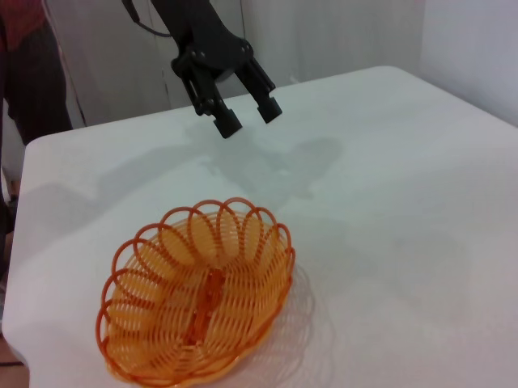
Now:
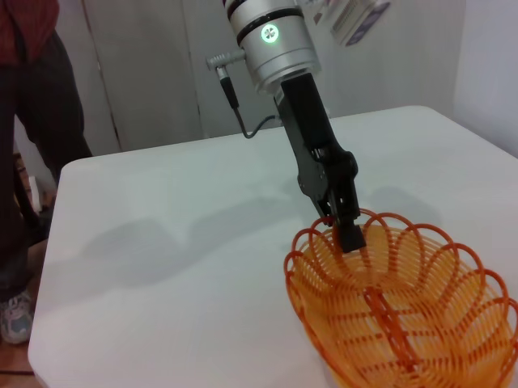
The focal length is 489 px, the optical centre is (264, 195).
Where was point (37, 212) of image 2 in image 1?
[7, 202]
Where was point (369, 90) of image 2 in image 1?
[337, 56]
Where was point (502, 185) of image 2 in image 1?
[470, 136]
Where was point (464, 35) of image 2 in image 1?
out of view
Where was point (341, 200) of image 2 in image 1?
moved
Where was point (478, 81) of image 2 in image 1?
[443, 36]
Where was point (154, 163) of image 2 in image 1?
[121, 135]
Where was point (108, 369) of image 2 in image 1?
[86, 335]
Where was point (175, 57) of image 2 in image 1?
[138, 34]
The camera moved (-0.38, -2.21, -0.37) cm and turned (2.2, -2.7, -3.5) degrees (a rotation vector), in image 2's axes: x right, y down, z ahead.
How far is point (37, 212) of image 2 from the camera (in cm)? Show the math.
Match in image 1: (7, 202)
Lens distortion: small
Without the rotation = (7, 202) rotated by (-2.2, 2.7, 3.5) degrees = (35, 206)
Parallax in y = 206 − 212 = -6 px, too small to triangulate
Depth ≈ 196.6 cm
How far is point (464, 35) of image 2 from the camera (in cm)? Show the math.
Match in image 1: out of view, so can't triangulate
Depth ≈ 80.3 cm
